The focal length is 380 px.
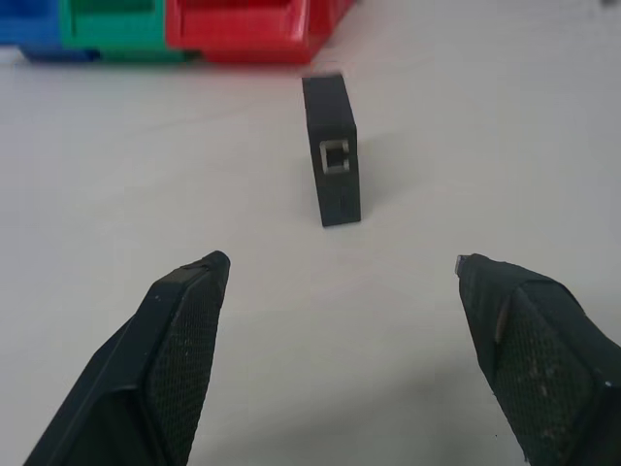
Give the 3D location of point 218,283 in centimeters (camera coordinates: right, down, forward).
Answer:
(-2.3, 1.3, 9.7)

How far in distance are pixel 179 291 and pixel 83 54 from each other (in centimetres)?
40.0

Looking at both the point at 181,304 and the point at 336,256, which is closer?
the point at 181,304

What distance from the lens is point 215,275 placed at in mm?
93

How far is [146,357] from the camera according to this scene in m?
0.060

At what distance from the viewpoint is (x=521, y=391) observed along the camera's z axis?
0.071 metres

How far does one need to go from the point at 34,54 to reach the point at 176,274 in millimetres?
451

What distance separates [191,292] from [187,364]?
0.014m

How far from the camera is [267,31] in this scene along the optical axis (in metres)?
0.277

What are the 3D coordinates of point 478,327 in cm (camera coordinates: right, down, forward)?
(3.9, 2.2, 8.8)

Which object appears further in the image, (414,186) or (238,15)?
(238,15)

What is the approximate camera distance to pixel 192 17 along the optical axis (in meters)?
0.295

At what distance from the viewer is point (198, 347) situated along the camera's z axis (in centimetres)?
7.9

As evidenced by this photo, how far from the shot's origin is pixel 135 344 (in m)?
0.062

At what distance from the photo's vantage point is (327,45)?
349 mm

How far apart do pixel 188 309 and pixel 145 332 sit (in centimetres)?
1.1
